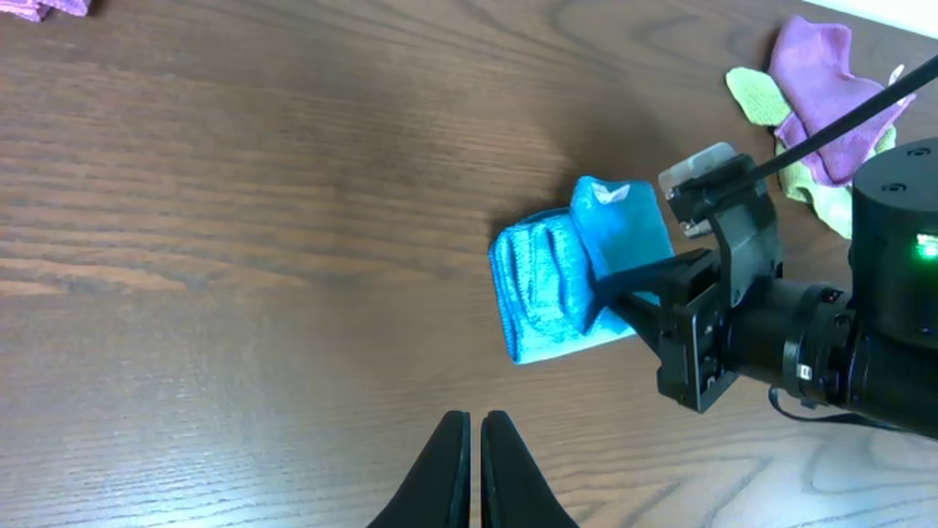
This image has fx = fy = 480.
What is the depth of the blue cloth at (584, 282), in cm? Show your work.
True size ≈ 10.8 cm
Opposite edges: (563, 208), (602, 342)
Size in pixels = √((602 − 563)² + (342 − 208)²) = 140 px
Depth = focal length × true size / size in pixels = 480 × 10.8 / 140 = 37.0 cm
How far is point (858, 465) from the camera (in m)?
0.483
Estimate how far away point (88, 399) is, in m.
0.264
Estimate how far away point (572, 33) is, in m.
0.454
